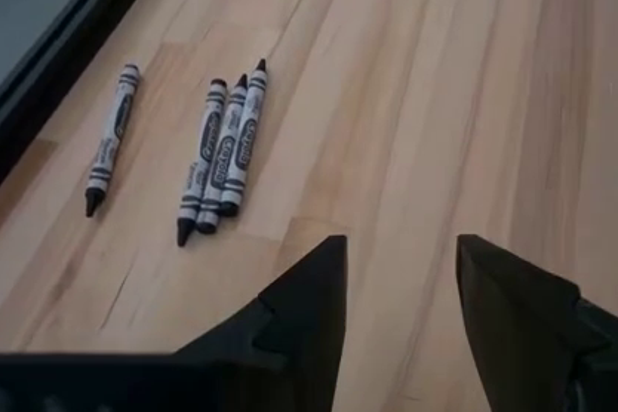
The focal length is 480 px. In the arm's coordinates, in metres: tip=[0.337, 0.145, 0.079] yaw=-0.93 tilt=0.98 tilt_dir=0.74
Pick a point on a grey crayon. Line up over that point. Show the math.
Grey crayon: pixel (234, 187)
Spot straight below the gripper: (428, 357)
Offset right in the picture ~ -0.080 m
Offset up in the picture ~ 0.072 m
Picture right, in the arm's axes = (cos(yaw), sin(yaw)) = (cos(-0.93), sin(-0.93)) = (0.598, -0.802)
Picture up, in the arm's axes = (-sin(yaw), cos(yaw)) = (0.802, 0.598)
Move = offset right * picture right + offset up * picture up = -0.080 * (0.598, -0.802) + 0.072 * (0.802, 0.598) = (0.010, 0.107) m
Goal = tip + move = (0.337, 0.145) + (0.010, 0.107) = (0.347, 0.252) m
Distance to move = sqrt(0.010**2 + 0.107**2) = 0.107 m
Lined up before moving (within 0.02 m)? 0.107 >= 0.02, so no
